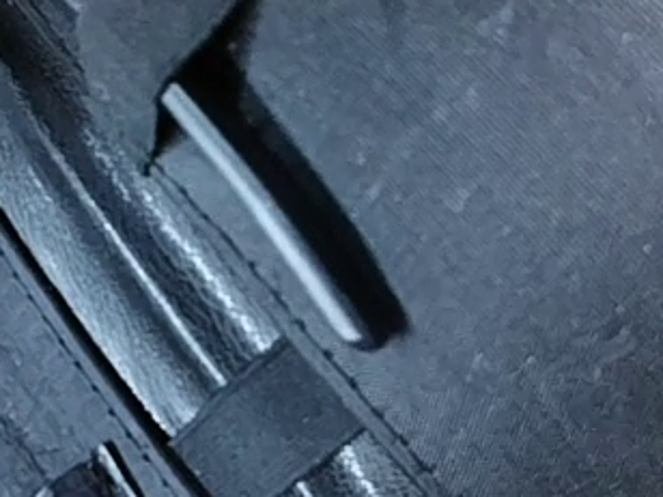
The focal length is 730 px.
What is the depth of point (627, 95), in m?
0.078
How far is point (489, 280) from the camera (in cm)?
8.9
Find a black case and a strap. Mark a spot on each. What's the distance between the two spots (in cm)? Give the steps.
Black case: pixel (640, 151), depth ≈ 7.9 cm
Strap: pixel (276, 422), depth ≈ 10.5 cm
Difference across the image ≈ 5.6 cm
Depth difference = 10.5 − 7.9 = 2.6 cm
Total distance = √(difference across the image² + depth difference²) = √(5.6² + 2.6²) = 6.2 cm
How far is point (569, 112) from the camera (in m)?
0.081
